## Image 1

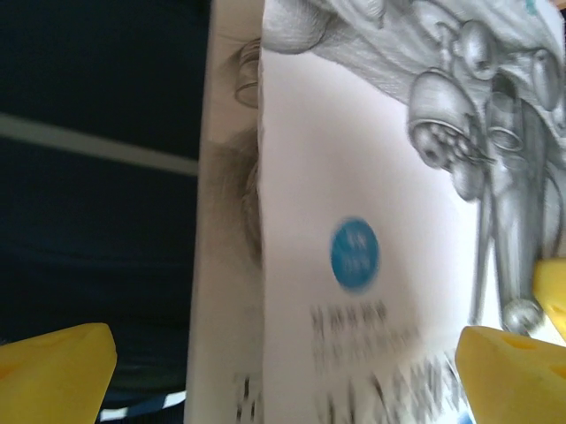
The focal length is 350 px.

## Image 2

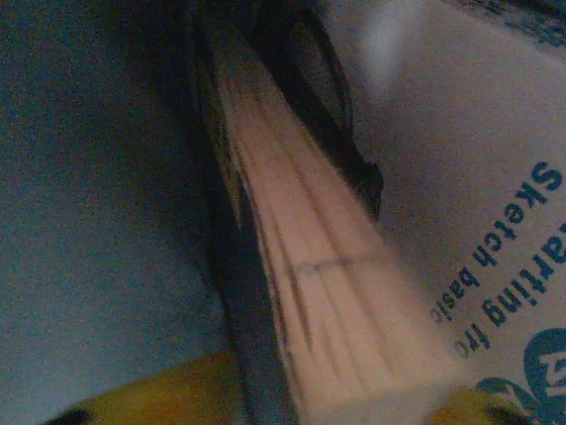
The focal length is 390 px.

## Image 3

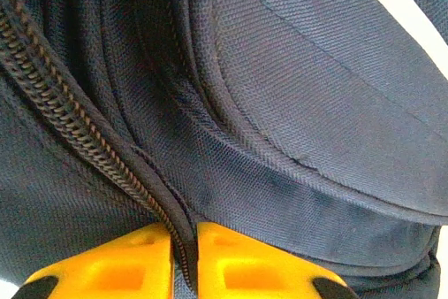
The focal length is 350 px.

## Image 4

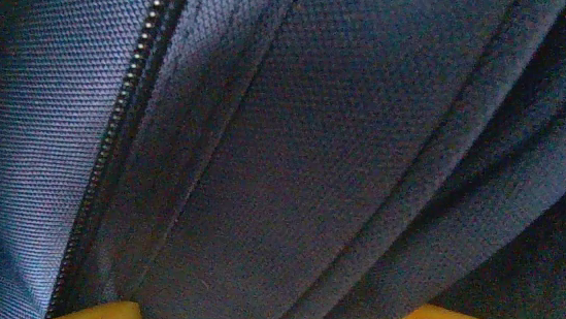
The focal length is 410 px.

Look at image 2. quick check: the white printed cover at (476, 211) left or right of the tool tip Right
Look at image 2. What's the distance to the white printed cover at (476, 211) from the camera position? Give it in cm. 7.7 cm
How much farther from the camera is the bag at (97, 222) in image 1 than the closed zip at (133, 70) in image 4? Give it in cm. 9.8 cm
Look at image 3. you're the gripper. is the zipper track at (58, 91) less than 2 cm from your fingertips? No
